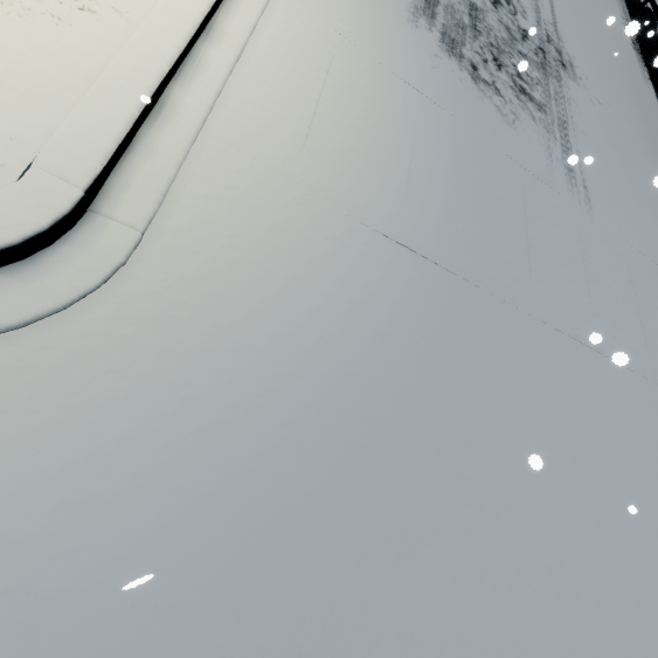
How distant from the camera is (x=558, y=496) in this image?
163 inches

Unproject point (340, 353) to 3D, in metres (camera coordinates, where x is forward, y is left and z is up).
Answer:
(3.44, -0.10, -0.23)

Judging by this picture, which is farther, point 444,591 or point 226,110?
point 226,110

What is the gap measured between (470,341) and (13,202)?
13.9 feet

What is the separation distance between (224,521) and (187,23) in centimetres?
434

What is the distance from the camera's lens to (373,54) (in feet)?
17.9

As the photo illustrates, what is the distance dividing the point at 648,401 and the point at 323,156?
5.99 m

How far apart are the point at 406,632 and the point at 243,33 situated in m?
5.98

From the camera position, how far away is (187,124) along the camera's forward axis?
11.1ft

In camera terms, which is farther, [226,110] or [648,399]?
[648,399]

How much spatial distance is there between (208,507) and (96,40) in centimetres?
376

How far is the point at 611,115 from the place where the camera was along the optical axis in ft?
32.5

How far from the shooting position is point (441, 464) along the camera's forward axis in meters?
3.55

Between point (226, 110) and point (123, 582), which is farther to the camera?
point (226, 110)

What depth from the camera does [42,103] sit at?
2.65 meters

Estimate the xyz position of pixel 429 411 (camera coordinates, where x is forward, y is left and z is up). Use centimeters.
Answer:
(369, -98, -82)

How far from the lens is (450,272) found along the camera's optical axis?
4.59m

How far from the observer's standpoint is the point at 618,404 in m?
5.34

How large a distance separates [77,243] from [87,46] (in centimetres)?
171

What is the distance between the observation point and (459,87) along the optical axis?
6.40m

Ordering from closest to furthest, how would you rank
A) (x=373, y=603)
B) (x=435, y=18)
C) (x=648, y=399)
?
(x=373, y=603), (x=648, y=399), (x=435, y=18)

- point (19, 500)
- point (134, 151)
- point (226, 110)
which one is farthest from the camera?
point (226, 110)

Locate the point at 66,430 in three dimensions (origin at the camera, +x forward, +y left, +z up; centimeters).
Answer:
(229, 164, -63)
